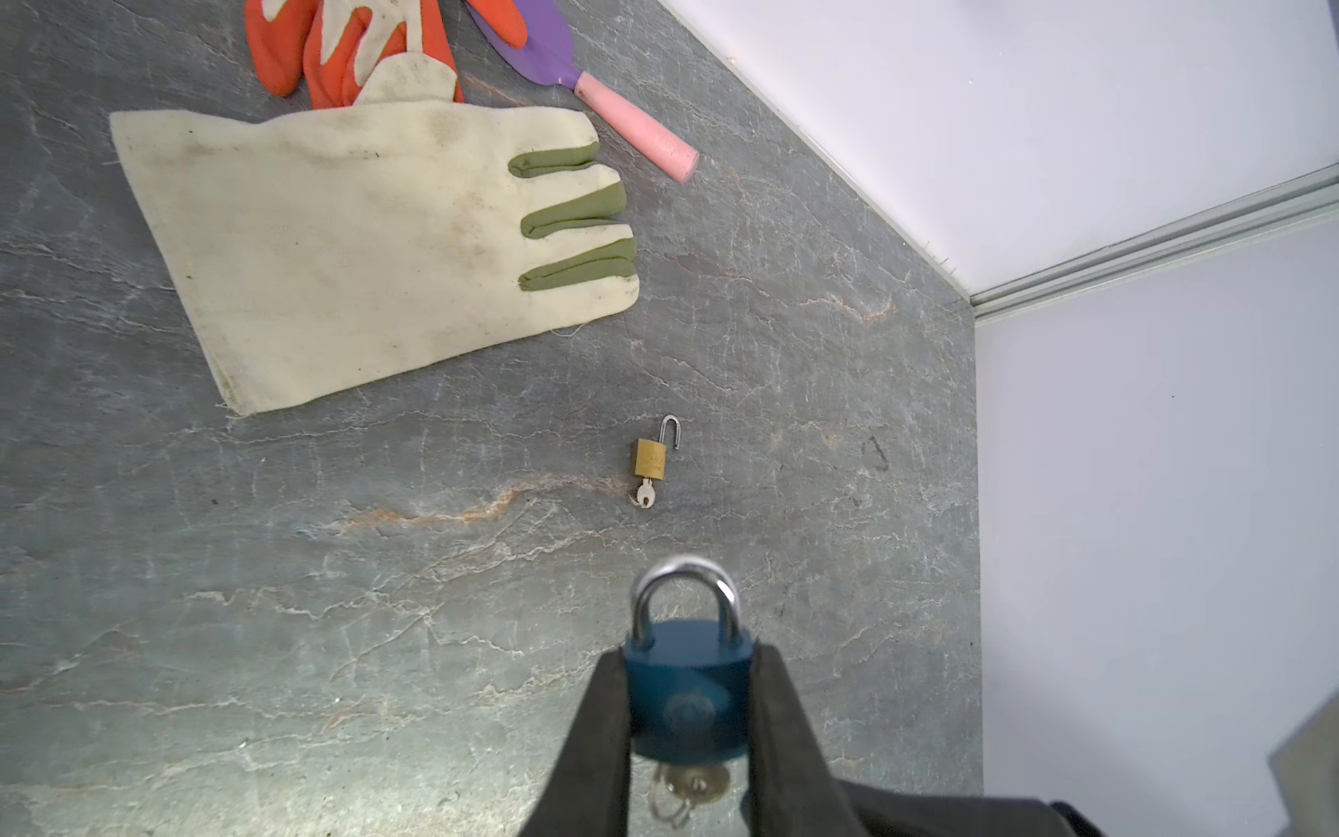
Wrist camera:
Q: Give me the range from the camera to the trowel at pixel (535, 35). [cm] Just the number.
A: 33.8
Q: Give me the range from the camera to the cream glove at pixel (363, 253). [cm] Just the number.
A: 25.4
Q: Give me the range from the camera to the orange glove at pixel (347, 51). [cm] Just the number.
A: 25.6
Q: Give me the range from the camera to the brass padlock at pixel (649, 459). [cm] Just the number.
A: 33.4
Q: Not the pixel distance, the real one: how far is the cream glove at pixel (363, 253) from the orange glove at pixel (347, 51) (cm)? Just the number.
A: 10.5
